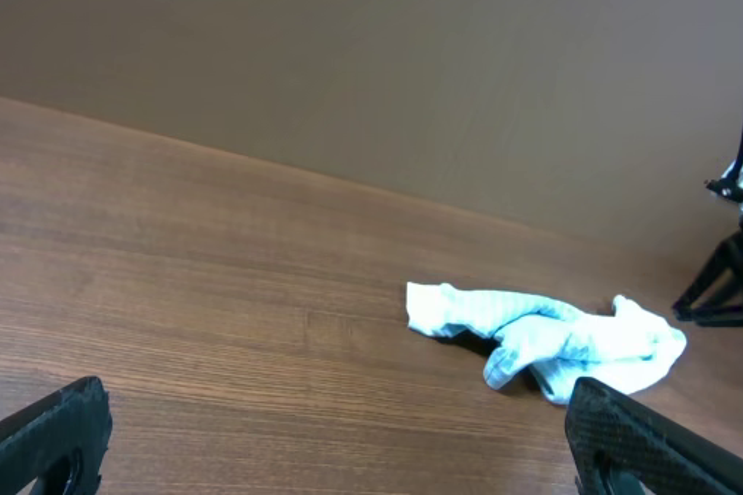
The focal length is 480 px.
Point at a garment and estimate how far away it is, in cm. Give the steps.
Location: (622, 348)
Opposite edges: (541, 387), (547, 298)
Size in the image = sqrt((547 - 541)^2 + (387 - 298)^2) = 89 px
Actual size ≈ 7.4 cm
Distance = focal length * actual size / size in the image = 480 * 7.4 / 89 = 39.9 cm
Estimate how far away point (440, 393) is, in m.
0.354
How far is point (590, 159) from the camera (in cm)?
66.4
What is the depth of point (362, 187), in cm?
64.0
